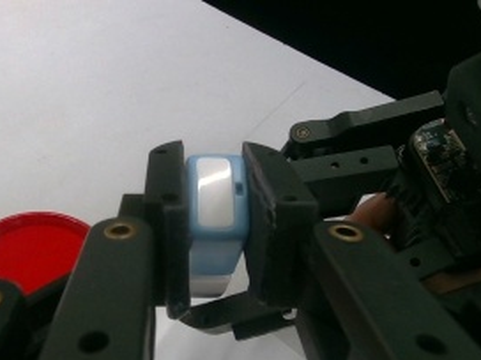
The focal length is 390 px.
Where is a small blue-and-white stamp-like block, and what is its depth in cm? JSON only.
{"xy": [218, 184], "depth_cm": 10.4}
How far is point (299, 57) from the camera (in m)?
0.434
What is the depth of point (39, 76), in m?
0.304
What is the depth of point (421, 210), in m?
0.134
